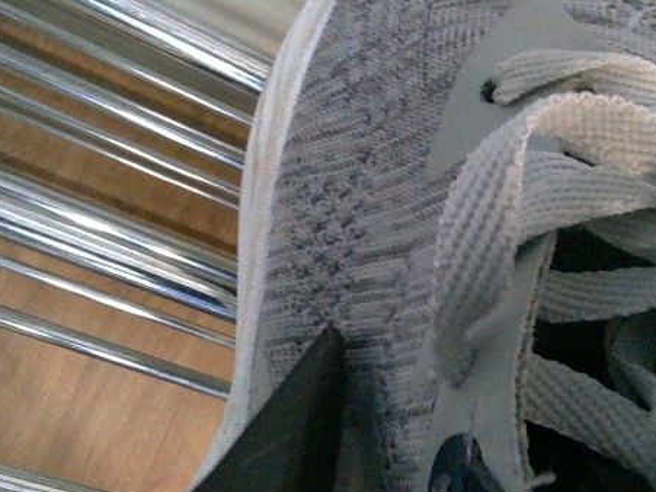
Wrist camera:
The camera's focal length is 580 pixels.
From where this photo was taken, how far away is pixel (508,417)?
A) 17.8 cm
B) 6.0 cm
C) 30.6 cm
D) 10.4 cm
B) 6.0 cm
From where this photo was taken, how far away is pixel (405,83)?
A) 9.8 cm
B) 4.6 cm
A) 9.8 cm
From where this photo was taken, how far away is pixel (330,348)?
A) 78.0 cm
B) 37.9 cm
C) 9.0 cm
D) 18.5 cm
C) 9.0 cm
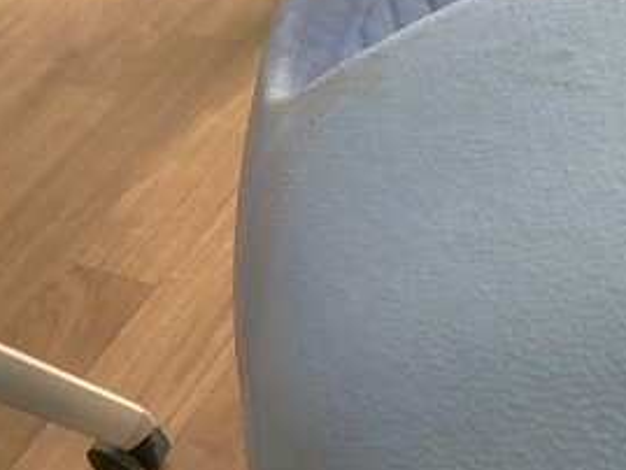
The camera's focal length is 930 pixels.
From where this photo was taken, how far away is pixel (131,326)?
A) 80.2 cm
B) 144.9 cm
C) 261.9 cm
A) 80.2 cm
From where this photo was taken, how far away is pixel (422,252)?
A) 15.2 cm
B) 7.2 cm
B) 7.2 cm
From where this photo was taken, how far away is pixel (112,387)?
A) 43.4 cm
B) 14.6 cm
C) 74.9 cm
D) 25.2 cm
C) 74.9 cm
